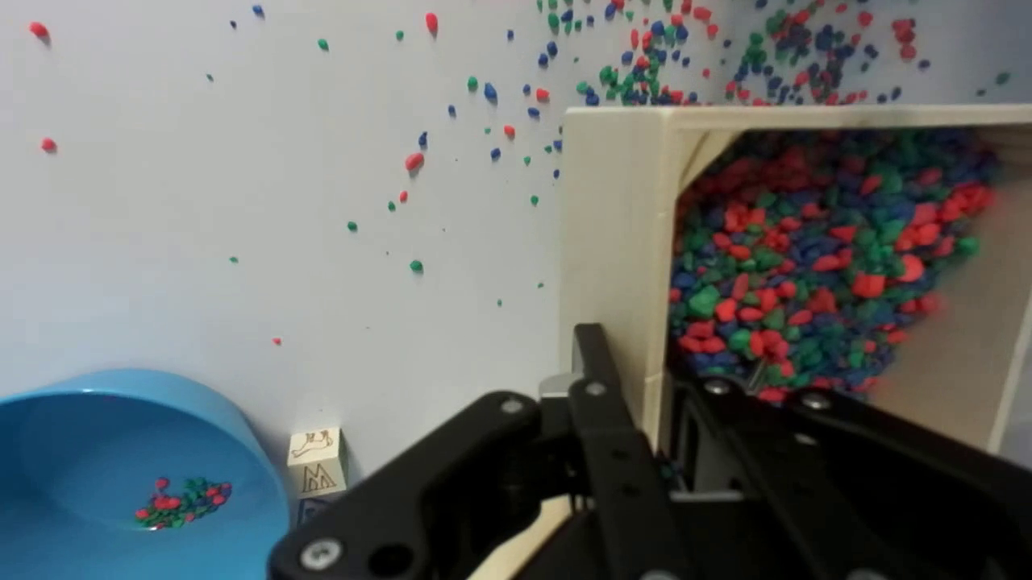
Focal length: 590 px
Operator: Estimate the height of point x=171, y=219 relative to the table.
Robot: 0.000 m.
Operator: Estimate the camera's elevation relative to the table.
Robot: 0.321 m.
